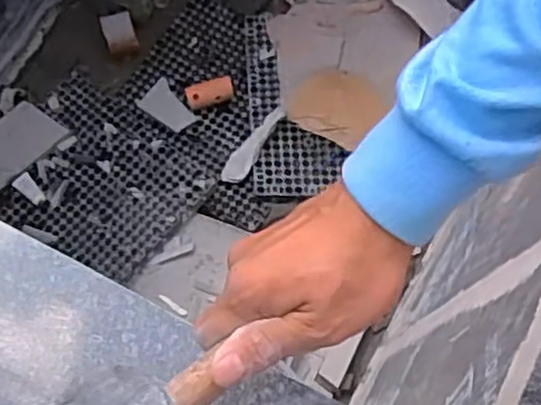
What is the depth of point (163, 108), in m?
1.715
